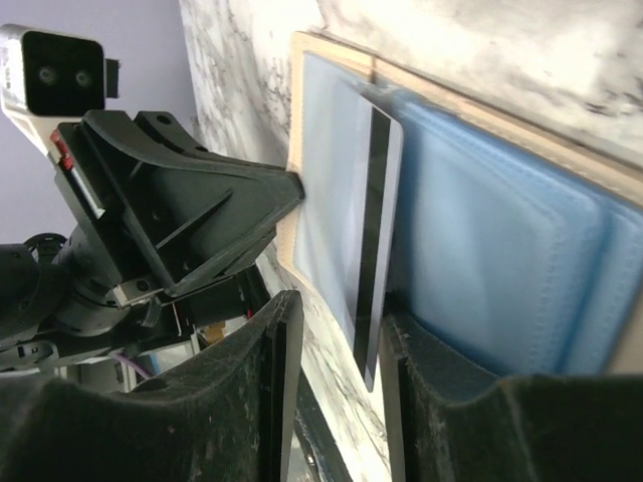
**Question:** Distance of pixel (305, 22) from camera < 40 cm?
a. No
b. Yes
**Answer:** b.

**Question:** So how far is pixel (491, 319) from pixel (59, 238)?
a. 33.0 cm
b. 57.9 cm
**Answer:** a.

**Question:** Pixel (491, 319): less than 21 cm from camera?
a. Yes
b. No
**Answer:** a.

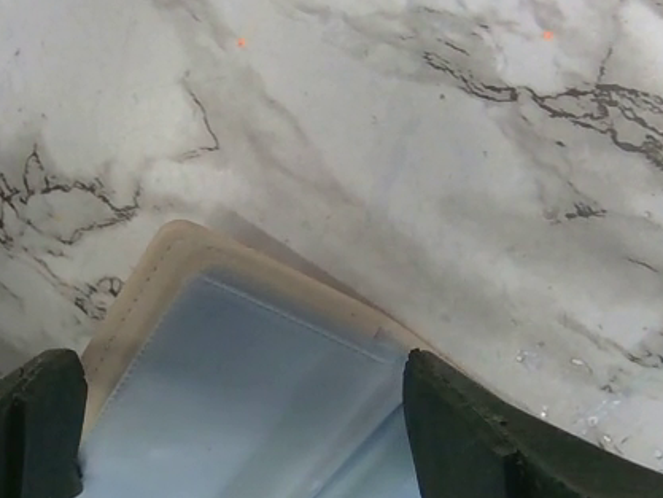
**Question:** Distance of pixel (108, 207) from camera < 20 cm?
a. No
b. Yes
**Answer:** b.

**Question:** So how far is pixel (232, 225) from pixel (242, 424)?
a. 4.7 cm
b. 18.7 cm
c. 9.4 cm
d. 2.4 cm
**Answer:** a.

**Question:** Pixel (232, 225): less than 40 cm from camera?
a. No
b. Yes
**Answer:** b.

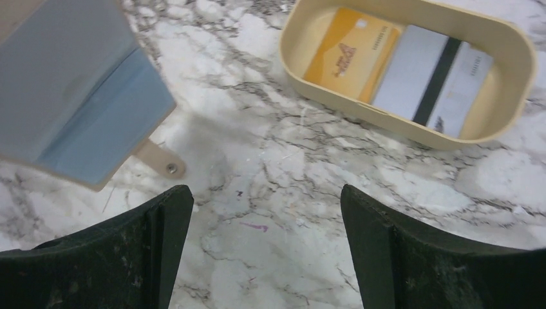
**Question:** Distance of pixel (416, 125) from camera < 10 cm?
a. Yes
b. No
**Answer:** b.

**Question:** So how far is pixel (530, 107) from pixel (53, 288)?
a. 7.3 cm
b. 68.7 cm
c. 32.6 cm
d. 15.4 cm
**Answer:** c.

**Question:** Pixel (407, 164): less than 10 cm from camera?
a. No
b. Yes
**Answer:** a.

